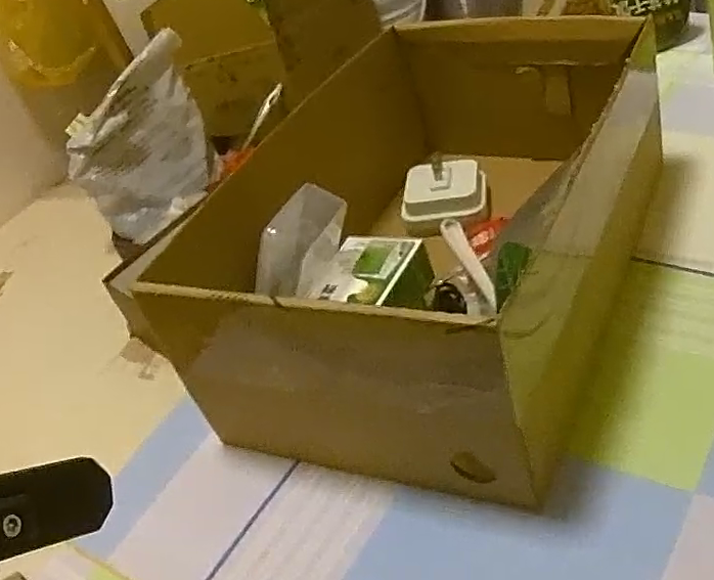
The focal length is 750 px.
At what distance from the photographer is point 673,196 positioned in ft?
1.571

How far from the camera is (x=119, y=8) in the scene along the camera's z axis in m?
1.288

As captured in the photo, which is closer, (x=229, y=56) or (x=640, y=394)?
(x=640, y=394)

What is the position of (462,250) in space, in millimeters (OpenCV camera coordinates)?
(59, -23, 433)

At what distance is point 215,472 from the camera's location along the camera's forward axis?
1.316 ft

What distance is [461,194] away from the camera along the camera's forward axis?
0.503 metres

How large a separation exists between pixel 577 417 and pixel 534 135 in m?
0.255

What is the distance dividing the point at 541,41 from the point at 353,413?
0.298 metres

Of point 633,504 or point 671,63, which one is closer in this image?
point 633,504

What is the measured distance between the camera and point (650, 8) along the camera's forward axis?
628 millimetres

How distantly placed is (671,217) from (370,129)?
209mm

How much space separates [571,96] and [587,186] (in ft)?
0.648

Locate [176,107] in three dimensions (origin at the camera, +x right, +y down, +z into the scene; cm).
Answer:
(-28.1, -28.5, 114.3)

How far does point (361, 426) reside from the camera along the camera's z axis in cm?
34.4

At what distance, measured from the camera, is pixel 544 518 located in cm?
32.2

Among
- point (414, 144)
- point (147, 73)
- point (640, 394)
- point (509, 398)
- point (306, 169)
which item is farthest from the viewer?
point (147, 73)

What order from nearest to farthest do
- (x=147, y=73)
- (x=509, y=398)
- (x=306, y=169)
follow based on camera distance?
(x=509, y=398)
(x=306, y=169)
(x=147, y=73)

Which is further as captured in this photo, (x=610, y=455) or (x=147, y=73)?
(x=147, y=73)

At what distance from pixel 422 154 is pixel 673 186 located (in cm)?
19.2

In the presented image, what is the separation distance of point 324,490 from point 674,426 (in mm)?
175

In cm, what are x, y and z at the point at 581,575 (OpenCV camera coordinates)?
(9.3, 11.8, 29.4)

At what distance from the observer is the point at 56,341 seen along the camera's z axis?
3.487 ft

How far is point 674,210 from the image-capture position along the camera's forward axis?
0.469m
